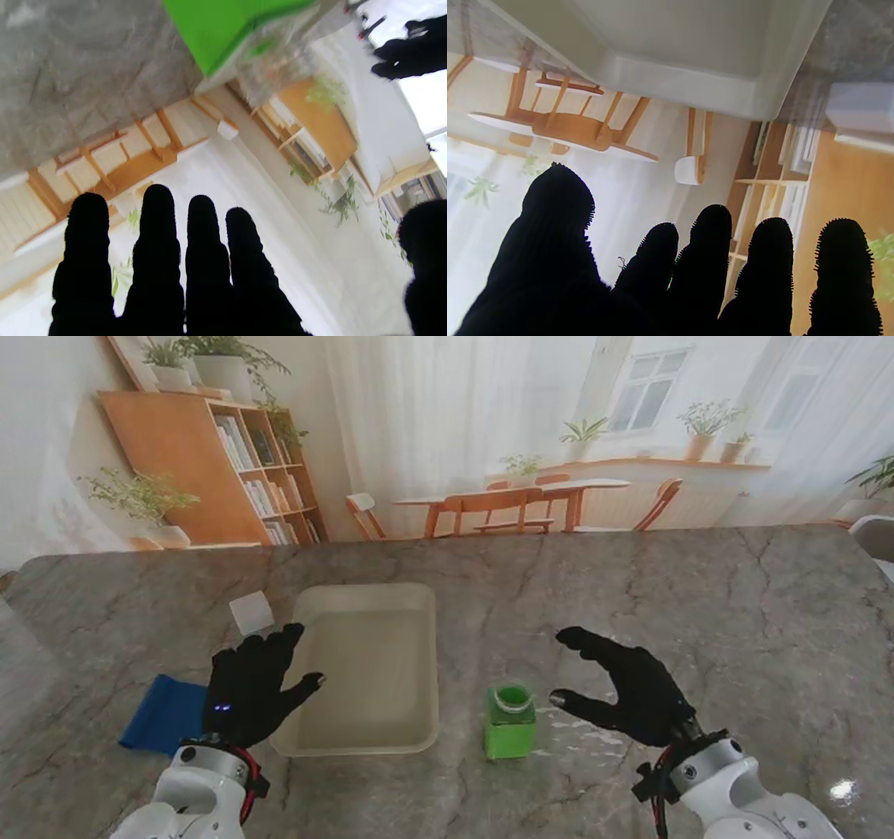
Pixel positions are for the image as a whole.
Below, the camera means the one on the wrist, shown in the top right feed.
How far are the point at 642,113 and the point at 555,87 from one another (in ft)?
0.615

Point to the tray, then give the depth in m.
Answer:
[687,82], 0.360 m

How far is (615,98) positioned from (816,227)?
406 mm

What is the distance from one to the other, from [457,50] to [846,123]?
0.691 meters

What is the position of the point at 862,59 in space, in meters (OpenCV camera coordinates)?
(0.154, -0.087, 0.242)

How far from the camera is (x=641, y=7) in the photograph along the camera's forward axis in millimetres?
256

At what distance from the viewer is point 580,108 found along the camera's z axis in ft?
1.937

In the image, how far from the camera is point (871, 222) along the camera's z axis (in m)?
0.427

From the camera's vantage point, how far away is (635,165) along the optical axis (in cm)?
52.8

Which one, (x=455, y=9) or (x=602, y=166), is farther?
(x=602, y=166)

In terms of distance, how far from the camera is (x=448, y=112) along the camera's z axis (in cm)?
63.3

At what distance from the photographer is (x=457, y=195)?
0.582 meters

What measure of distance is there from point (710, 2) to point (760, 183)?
1.012ft

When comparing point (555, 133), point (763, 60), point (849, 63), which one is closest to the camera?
point (849, 63)

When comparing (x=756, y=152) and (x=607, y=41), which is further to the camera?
(x=756, y=152)

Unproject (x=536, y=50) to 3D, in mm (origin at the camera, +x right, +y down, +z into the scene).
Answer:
(-201, -176, 470)

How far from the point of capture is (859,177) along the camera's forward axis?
450 millimetres

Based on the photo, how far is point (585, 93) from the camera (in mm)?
585
